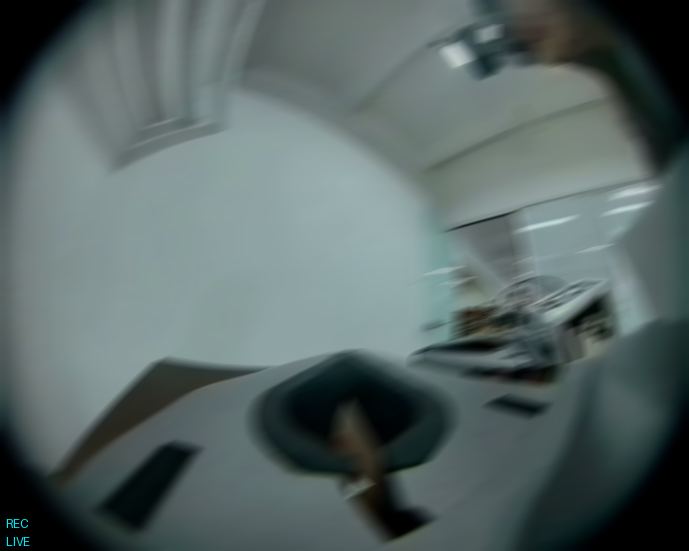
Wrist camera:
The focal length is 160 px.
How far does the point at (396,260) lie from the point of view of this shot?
That's 1.51 m.
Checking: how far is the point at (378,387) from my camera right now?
It's roughly 0.07 m from the lens.
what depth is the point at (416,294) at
Around 1.64 m.
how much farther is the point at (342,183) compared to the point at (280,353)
It's 0.42 m farther away.
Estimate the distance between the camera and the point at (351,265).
1.18 m.
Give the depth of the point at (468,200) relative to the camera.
The depth is 2.23 m.
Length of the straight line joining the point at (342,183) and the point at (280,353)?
Roughly 1.31 m in a straight line.
